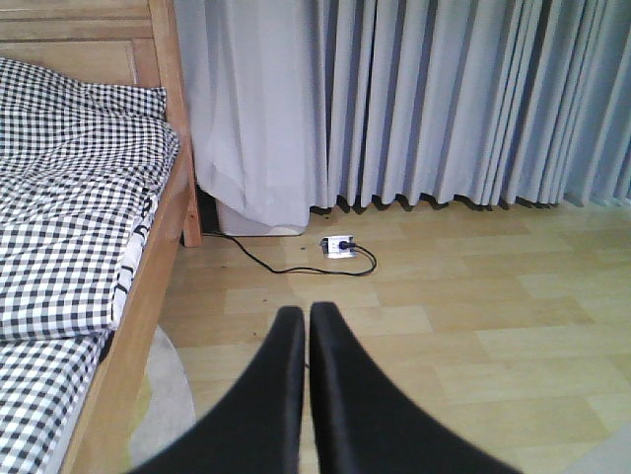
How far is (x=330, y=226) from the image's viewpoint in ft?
6.459

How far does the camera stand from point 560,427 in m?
1.173

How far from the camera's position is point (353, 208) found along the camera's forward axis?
209.8 centimetres

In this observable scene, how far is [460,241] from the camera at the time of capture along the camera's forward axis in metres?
1.881

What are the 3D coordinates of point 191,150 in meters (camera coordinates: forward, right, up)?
(1.679, -0.393, 0.226)

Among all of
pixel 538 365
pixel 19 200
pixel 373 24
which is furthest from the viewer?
pixel 373 24

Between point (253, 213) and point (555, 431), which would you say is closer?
point (555, 431)

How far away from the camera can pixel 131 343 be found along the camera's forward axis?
0.928 metres

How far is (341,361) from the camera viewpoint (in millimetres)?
90

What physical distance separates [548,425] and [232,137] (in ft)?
4.070

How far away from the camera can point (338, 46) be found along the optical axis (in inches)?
67.18

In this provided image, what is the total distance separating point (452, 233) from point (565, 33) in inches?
32.30

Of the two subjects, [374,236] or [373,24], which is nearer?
[373,24]

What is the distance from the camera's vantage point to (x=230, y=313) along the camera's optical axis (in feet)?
4.940

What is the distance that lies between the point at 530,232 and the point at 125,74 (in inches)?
62.38

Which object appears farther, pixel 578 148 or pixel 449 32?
pixel 578 148

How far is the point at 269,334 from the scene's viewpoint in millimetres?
99

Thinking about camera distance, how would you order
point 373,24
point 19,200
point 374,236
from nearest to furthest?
point 19,200 < point 373,24 < point 374,236

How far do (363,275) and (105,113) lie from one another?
96.0 centimetres

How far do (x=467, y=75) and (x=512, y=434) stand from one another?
121.7cm

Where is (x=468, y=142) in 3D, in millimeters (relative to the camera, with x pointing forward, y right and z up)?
(1971, 651, 296)

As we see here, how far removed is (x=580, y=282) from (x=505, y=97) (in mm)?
713

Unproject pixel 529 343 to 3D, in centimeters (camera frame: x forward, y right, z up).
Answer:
(141.6, 64.1, -36.3)
